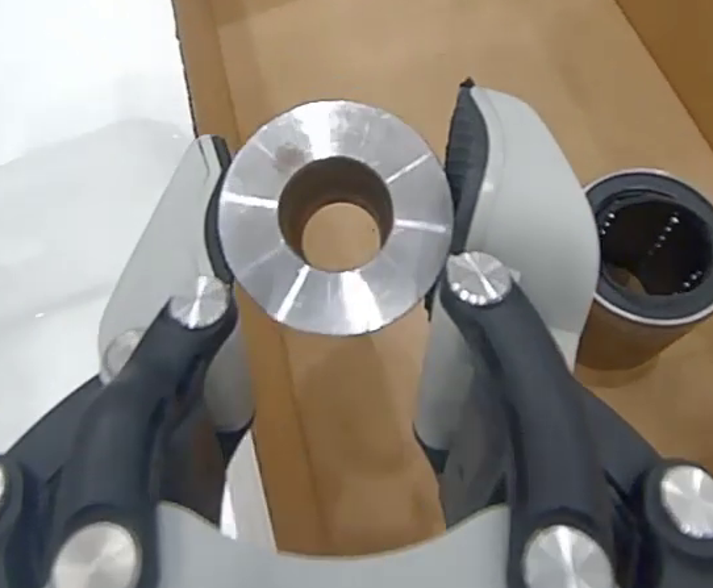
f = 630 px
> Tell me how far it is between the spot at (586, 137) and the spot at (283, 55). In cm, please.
About 15.7 cm, straight-line.
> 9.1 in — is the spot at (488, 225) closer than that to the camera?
Yes
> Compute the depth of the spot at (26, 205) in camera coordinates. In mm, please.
The camera is 219 mm from the spot at (26, 205).
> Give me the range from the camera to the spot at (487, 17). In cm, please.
Its depth is about 29.8 cm.
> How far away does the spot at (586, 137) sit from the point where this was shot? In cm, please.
About 27.4 cm from the camera.
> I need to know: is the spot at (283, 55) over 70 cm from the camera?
No
